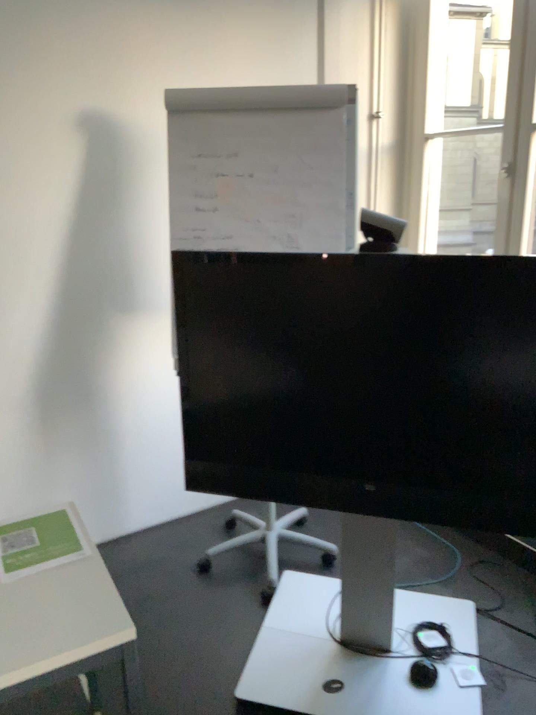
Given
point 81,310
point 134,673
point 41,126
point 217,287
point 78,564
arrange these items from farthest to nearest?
point 81,310, point 41,126, point 217,287, point 78,564, point 134,673

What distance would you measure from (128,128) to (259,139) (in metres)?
0.58

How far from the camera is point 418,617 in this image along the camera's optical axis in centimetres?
222

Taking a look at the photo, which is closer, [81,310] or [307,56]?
[81,310]

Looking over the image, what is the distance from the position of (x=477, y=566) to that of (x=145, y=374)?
5.50 ft

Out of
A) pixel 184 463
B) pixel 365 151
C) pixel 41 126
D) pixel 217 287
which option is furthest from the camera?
pixel 365 151

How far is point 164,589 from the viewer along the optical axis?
8.03ft

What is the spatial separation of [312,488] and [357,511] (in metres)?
0.16

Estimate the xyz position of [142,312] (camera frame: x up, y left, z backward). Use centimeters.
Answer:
(17, 56, -269)

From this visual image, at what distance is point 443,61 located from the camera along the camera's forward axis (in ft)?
10.6

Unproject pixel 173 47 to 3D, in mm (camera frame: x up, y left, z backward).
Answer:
(1247, 387, -2473)

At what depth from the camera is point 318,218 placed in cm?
229

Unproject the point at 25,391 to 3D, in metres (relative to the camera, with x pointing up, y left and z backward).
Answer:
(-0.17, 0.99, -2.45)

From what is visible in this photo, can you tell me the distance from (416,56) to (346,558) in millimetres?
2429

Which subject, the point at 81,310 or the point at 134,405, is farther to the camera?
the point at 134,405

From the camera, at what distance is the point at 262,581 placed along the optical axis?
2484 millimetres

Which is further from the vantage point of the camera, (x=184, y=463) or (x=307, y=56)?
(x=307, y=56)

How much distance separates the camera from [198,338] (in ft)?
6.38

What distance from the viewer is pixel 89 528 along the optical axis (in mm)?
2793

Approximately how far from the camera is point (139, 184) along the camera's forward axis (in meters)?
2.54

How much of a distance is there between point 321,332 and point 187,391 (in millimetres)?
513

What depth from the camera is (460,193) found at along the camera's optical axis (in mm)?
3498

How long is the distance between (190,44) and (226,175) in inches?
26.1
